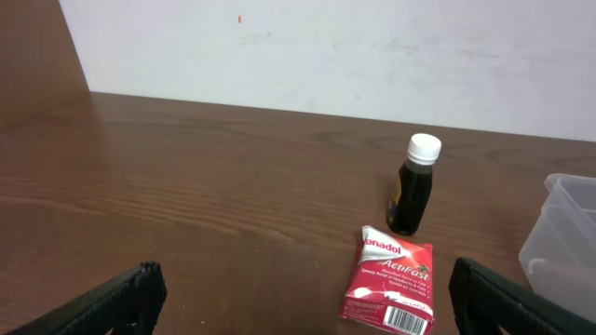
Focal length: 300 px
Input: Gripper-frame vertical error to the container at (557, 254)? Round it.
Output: down 4 inches
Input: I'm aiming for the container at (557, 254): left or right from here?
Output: right
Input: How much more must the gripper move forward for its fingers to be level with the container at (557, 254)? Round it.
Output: 5 inches
